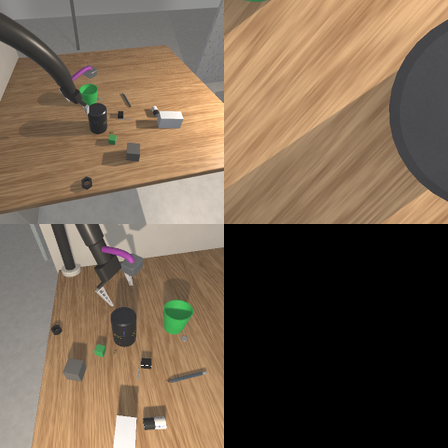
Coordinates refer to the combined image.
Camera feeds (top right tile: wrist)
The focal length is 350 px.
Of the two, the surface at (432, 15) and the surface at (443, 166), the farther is the surface at (432, 15).
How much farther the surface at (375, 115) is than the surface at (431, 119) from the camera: 114 mm.
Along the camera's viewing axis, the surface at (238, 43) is 256 mm out.
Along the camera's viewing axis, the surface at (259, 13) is 251 mm out.
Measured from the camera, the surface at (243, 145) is 261 mm away.
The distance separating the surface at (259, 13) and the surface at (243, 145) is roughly 96 mm.
